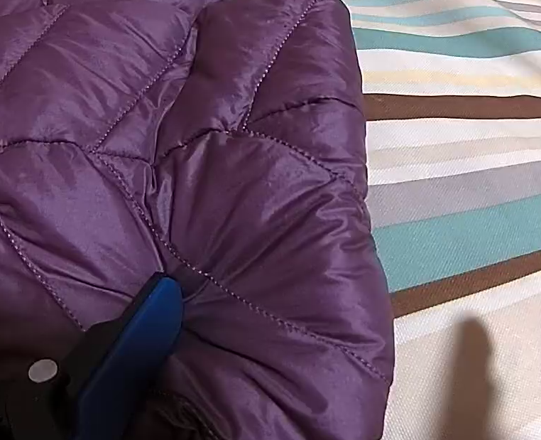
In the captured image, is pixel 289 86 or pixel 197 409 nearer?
pixel 197 409

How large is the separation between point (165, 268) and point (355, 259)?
50 mm

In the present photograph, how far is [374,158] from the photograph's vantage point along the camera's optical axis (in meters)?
0.158

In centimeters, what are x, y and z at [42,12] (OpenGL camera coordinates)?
(-9.2, 7.3, -13.8)

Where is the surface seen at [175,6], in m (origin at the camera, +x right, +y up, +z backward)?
(-0.040, 0.079, -0.150)

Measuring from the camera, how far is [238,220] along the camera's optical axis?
0.109 m

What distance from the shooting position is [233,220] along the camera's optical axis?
0.109 meters

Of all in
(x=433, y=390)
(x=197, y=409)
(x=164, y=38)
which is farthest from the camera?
(x=164, y=38)

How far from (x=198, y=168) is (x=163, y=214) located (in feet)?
0.051

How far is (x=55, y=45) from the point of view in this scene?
0.423 ft

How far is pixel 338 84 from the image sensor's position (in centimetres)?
12.1

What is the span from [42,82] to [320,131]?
9.0 cm

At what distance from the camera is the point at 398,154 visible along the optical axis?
6.34 inches

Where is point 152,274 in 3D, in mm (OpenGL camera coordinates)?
(-30, -14, -108)

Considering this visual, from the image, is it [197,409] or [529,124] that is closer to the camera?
[197,409]

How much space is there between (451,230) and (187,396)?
0.339ft

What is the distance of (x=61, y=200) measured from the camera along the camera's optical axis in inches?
4.22

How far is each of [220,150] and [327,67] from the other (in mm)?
42

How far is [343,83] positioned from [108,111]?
0.235ft

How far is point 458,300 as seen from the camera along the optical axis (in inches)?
5.02

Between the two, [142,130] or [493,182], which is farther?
[493,182]

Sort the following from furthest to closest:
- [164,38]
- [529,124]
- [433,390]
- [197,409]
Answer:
[529,124]
[164,38]
[433,390]
[197,409]

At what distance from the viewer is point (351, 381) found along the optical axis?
88mm
